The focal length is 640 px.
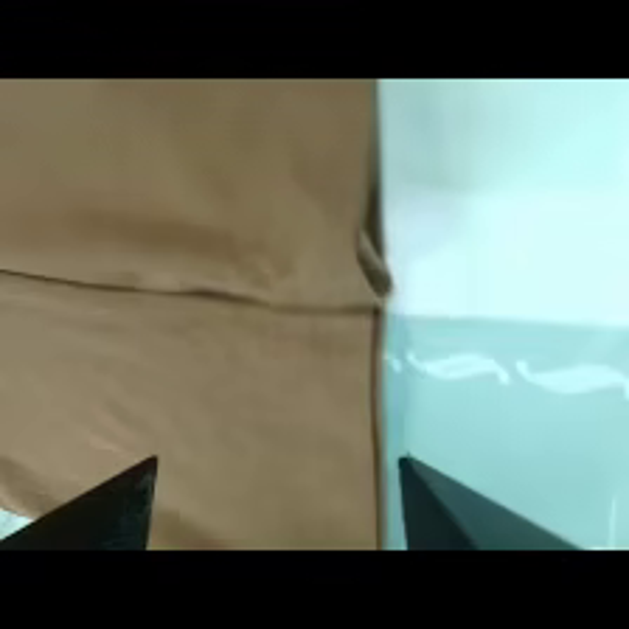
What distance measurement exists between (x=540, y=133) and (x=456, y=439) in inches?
4.67

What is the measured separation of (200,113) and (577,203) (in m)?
0.123

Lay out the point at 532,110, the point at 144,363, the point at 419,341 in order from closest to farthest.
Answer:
1. the point at 532,110
2. the point at 419,341
3. the point at 144,363

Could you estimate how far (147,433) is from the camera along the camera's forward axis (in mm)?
337

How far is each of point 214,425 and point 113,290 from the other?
7.9 cm

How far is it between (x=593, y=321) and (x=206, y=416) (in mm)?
176

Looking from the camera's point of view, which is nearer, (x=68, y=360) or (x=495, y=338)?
(x=495, y=338)

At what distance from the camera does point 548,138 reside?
0.578 ft

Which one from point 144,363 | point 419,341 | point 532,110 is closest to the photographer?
point 532,110

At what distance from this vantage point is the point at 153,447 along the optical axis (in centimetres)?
34.1

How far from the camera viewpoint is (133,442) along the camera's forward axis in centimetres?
34.5

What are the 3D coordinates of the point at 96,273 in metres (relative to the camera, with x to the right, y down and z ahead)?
(-0.080, -0.034, 0.291)

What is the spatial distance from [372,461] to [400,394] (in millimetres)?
41

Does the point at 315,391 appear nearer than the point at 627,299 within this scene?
No

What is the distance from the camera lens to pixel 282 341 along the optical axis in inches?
10.35

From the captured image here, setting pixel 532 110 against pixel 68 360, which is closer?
pixel 532 110

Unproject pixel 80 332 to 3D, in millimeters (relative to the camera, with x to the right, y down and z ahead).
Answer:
(-96, -8, 321)

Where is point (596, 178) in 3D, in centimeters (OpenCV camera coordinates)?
(8.8, -4.7, 17.6)

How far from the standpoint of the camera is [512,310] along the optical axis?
0.209 m

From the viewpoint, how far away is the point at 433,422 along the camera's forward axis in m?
0.250

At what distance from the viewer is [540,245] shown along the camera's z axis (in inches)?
7.62

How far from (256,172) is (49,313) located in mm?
151

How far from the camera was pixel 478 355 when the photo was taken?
0.736 ft
